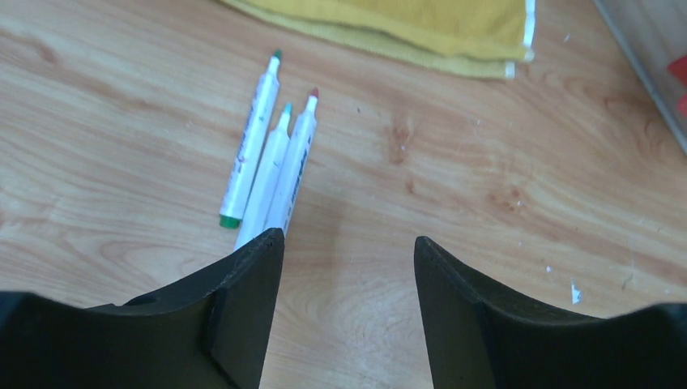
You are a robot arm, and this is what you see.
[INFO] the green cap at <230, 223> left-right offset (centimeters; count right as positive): -7
